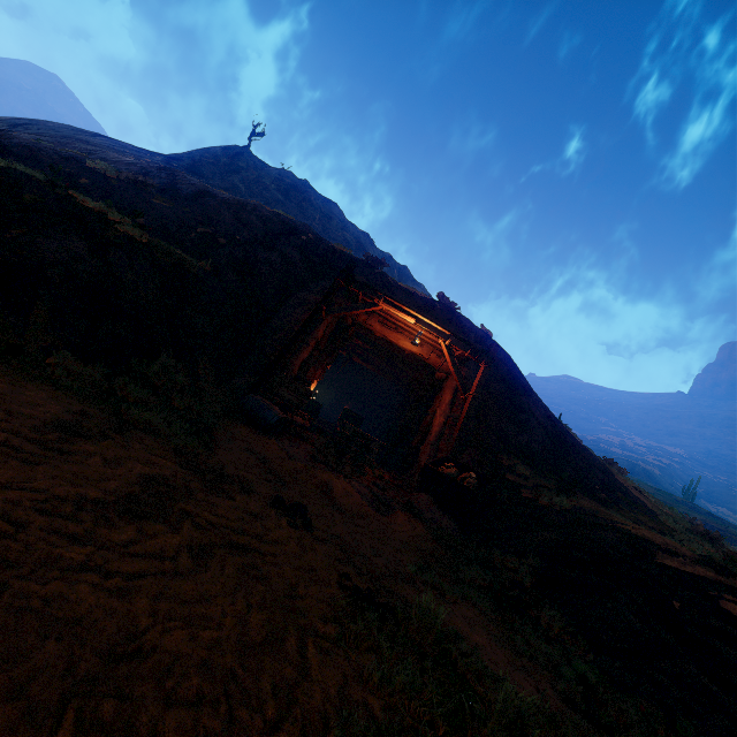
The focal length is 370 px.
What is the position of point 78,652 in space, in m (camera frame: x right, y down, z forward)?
(-1.20, 1.17, 1.52)

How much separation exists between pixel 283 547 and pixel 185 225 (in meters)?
12.4

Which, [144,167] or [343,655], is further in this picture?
[144,167]

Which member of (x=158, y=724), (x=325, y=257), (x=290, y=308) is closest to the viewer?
(x=158, y=724)

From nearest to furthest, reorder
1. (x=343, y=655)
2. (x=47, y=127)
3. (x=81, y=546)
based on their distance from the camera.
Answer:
(x=81, y=546), (x=343, y=655), (x=47, y=127)

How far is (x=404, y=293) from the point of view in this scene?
1630 cm

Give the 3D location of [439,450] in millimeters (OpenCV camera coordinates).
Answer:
(2107, 2449, 10961)

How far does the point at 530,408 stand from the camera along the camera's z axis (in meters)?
13.7

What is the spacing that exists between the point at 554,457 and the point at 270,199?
35.2m

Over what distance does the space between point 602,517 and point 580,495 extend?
10.4ft

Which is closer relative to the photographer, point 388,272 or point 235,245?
point 235,245

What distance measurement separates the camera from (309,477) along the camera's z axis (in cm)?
697

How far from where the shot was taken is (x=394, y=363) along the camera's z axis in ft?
59.0

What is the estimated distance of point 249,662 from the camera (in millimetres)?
1989

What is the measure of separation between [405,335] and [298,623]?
35.6 ft

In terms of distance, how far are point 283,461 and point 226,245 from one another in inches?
349

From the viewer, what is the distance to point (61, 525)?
2180 mm

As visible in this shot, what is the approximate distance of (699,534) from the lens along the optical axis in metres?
11.8

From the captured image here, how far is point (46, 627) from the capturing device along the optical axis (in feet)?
5.17

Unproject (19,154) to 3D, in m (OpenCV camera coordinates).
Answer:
(-10.61, -6.49, 11.19)

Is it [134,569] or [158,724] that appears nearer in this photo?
[158,724]

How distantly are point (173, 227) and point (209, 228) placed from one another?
1.71 metres

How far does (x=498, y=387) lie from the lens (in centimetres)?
1370
